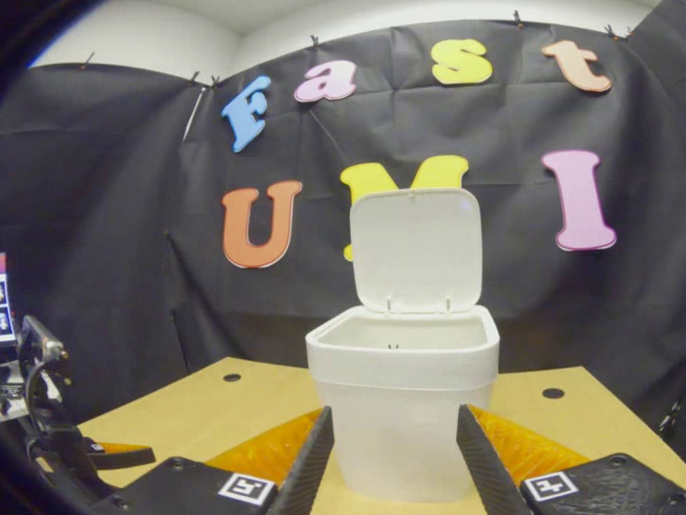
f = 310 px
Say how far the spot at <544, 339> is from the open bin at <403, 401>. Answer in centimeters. Approx. 60.4 centimeters.
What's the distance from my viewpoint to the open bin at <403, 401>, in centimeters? Approx. 25.4 centimeters.
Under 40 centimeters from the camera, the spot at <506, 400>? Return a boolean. False
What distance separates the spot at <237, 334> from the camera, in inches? Approx. 38.8 inches.
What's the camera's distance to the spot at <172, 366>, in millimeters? Approx. 958 millimeters.
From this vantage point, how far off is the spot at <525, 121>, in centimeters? Approx. 64.3 centimeters.
